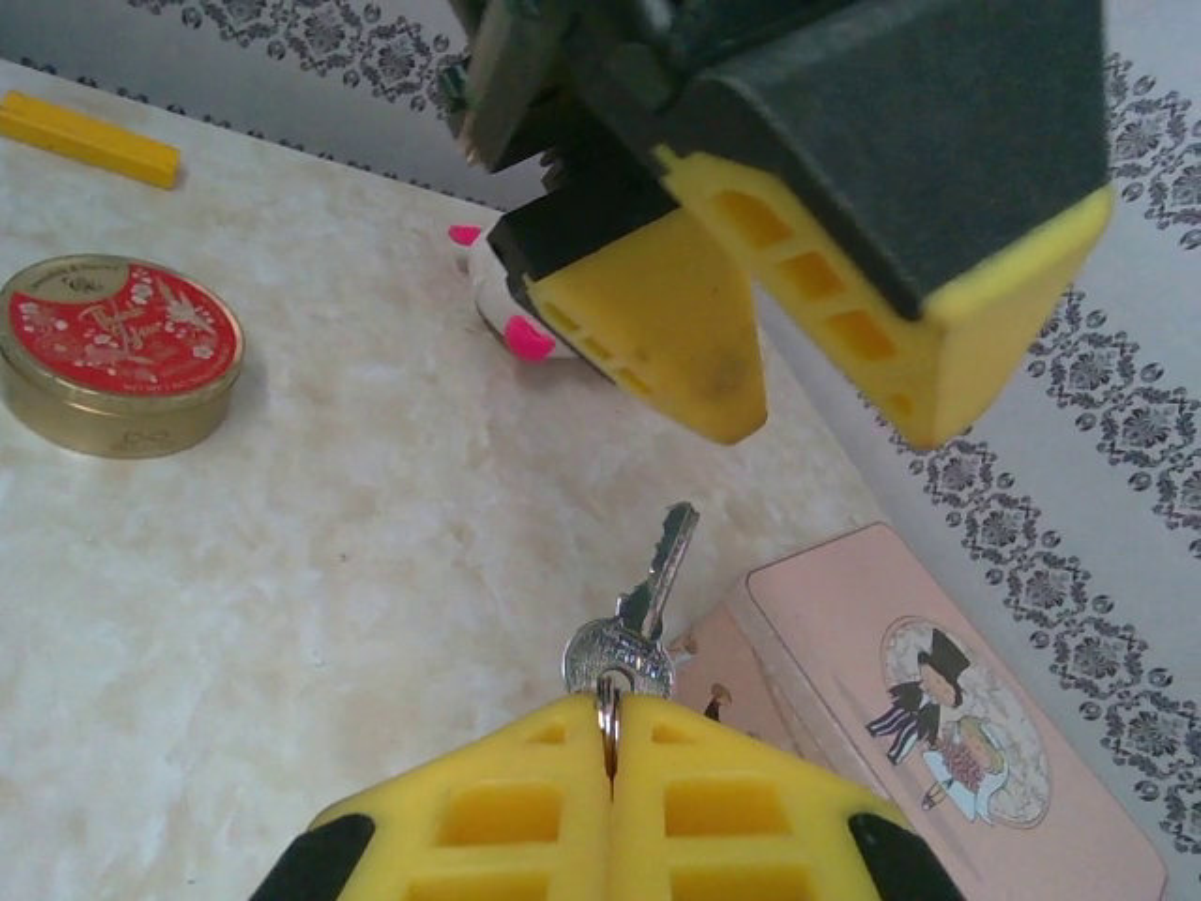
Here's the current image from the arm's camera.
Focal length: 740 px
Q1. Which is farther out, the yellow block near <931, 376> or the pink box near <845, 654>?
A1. the pink box

